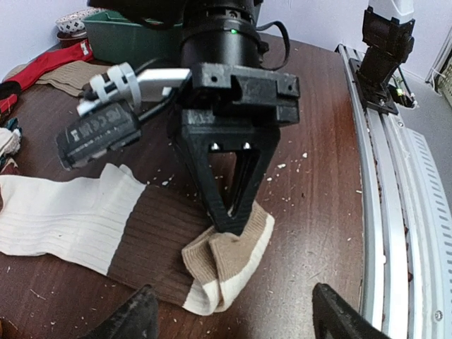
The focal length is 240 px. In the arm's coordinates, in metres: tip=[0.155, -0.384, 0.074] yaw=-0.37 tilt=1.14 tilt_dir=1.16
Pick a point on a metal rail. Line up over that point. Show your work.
Metal rail: pixel (395, 212)
Going straight down, the gripper lands at: (228, 315)
Offset right in the image ≈ 0.172 m
Offset up in the image ≈ 0.085 m
Image right, in the arm's axes = (cos(yaw), sin(yaw)) = (cos(-0.37), sin(-0.37)) = (0.932, -0.362)
Image up, in the arm's axes = (-sin(yaw), cos(yaw)) = (0.362, 0.932)
Move = offset right × image right + offset up × image up = 0.172 × (0.932, -0.362) + 0.085 × (0.362, 0.932) = (0.191, 0.017) m
Target = tip + move = (0.155, -0.384) + (0.191, 0.017) = (0.346, -0.367) m
Distance to move = √(0.191² + 0.017²) = 0.192 m
Lined up before the move (within 0.02 m)? 0.192 ≥ 0.02, so no
